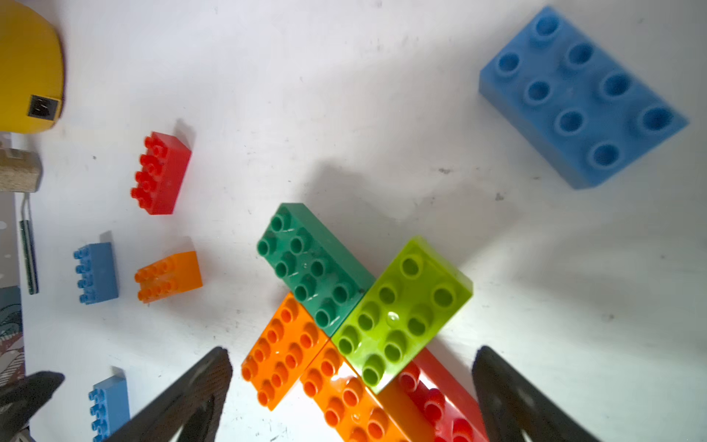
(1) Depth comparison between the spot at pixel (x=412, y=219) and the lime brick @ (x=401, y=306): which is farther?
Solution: spot at pixel (x=412, y=219)
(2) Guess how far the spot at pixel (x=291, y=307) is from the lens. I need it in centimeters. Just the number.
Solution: 13.2
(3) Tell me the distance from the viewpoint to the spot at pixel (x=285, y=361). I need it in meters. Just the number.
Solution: 0.133
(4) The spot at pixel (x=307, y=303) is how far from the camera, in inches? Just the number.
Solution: 5.1
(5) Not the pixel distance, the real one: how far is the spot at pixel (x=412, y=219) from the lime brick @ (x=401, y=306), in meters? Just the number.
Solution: 0.051
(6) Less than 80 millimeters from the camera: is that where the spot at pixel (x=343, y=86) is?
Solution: No
